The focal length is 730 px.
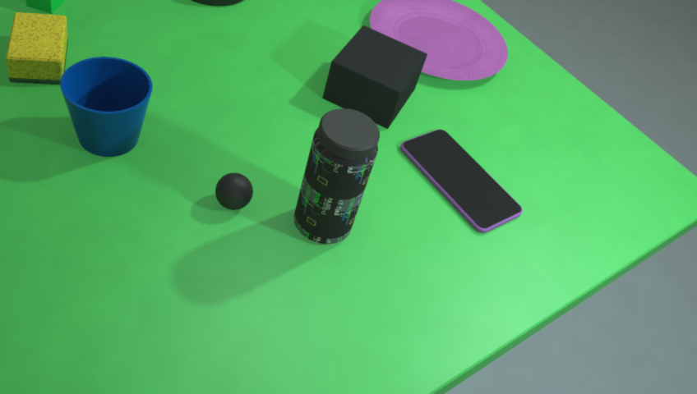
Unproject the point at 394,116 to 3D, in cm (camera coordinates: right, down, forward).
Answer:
(5.8, -10.3, 92.8)

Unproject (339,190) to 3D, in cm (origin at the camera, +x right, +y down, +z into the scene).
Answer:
(-0.9, -0.7, 71.1)

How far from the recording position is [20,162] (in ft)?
2.51

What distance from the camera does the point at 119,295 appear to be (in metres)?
0.68

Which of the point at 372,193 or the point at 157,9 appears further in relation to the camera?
the point at 157,9

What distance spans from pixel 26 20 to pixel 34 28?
0.65 inches

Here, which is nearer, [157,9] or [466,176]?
[466,176]

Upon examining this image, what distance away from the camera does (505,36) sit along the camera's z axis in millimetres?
1143

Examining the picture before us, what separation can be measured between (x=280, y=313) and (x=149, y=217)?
173 millimetres

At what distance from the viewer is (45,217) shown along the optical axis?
72.5cm

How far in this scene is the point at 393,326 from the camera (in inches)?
28.63

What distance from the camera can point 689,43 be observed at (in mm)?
2557

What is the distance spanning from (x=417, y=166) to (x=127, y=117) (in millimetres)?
342

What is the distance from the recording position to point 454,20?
3.702 feet

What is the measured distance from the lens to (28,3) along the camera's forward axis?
93.7 cm

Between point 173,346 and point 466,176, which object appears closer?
point 173,346

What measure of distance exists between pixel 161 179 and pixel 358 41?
31.9cm
